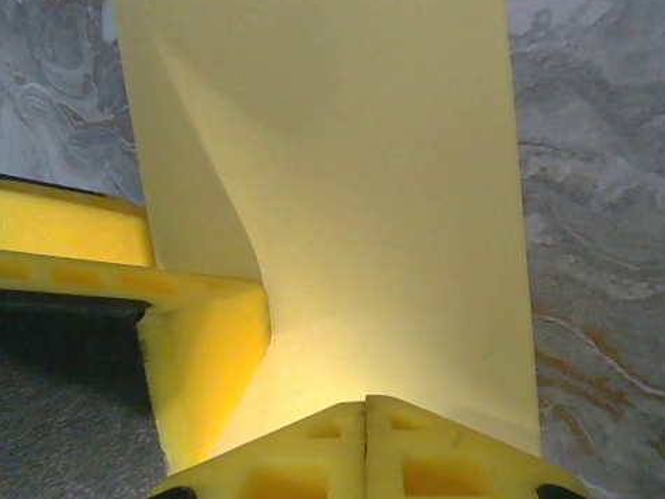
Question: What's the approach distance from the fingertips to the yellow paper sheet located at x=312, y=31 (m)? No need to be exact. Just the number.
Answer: 0.05

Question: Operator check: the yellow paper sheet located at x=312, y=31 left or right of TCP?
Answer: left

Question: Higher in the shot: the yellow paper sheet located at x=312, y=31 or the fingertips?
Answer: the yellow paper sheet located at x=312, y=31

